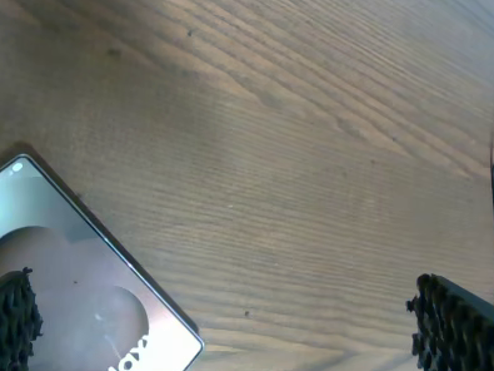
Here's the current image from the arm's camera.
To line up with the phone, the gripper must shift left.
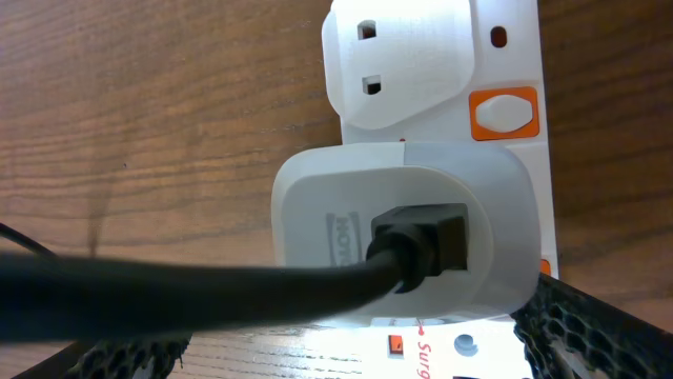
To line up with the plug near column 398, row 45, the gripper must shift right.
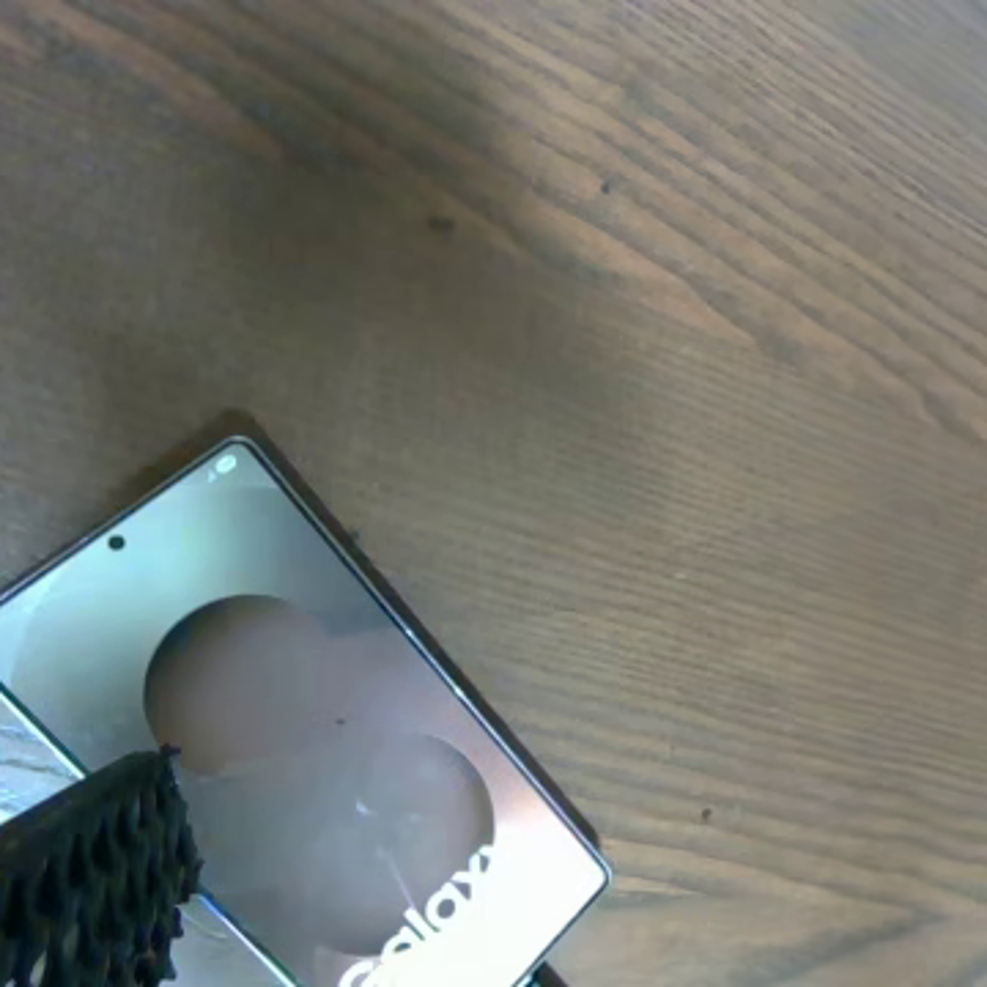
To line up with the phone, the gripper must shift left.
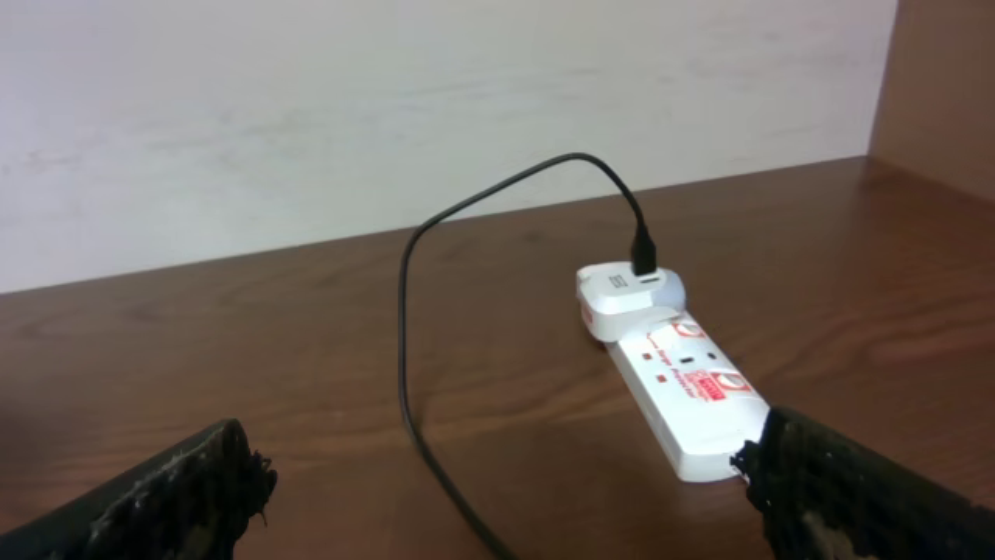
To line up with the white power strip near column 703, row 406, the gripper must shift right.
